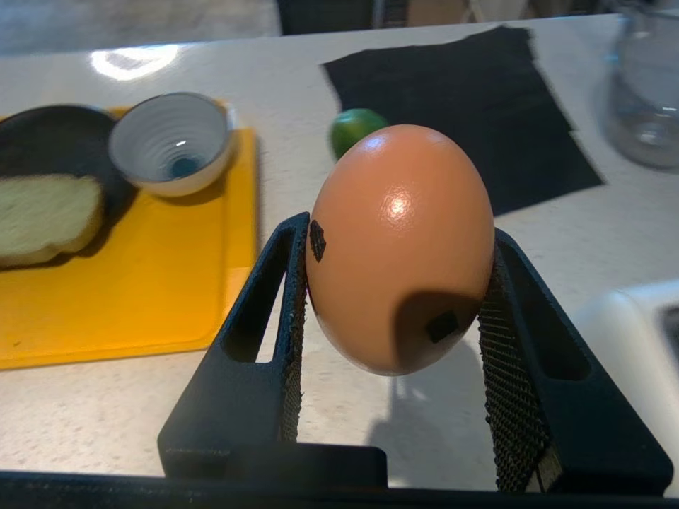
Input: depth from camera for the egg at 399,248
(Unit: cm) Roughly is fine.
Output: Roughly 8 centimeters
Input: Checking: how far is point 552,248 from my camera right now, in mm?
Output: Roughly 445 millimeters
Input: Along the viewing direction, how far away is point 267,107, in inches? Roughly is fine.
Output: Roughly 21 inches
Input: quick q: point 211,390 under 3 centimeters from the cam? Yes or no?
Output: No
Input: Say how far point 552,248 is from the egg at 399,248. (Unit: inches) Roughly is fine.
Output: Roughly 16 inches
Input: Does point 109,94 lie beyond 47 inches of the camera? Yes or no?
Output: No
